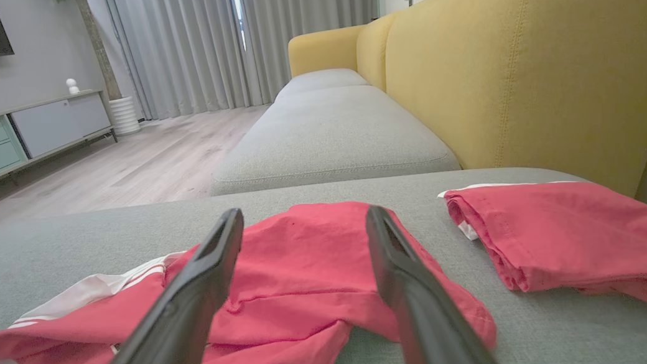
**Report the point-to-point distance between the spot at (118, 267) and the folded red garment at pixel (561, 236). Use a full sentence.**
The segment joining the spot at (118, 267) and the folded red garment at pixel (561, 236) has a length of 406 millimeters.

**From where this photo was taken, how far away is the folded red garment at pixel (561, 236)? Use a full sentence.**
From where the picture was taken, the folded red garment at pixel (561, 236) is about 241 millimeters away.

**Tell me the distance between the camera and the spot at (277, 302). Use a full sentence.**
In camera coordinates, the spot at (277, 302) has a depth of 194 millimeters.

